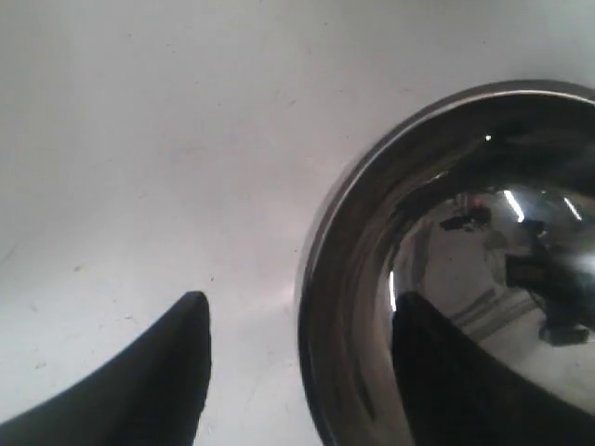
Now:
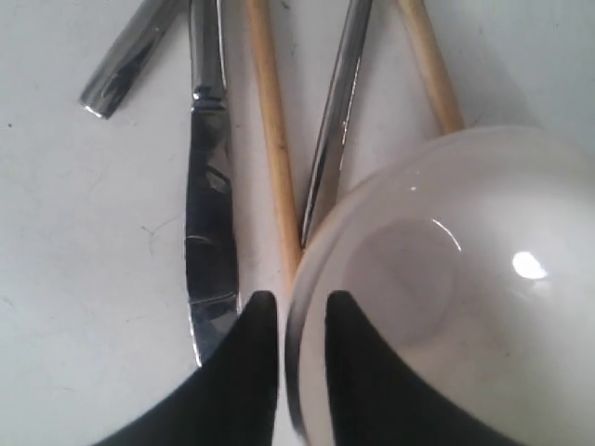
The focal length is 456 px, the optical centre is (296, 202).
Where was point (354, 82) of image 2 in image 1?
out of view
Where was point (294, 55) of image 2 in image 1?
out of view
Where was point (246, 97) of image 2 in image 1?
out of view
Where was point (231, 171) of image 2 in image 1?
out of view
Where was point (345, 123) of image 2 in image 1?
out of view
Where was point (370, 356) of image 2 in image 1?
on the gripper
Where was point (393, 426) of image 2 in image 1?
on the gripper
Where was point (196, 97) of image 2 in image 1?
out of view
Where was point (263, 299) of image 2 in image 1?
on the gripper
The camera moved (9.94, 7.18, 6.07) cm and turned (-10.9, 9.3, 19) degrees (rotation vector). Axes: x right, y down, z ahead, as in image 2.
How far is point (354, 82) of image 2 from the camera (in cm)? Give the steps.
In image 1: out of view, so can't triangulate
Estimated depth ≈ 15.0 cm
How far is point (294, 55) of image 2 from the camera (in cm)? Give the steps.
In image 1: out of view, so can't triangulate
Estimated depth ≈ 14.5 cm
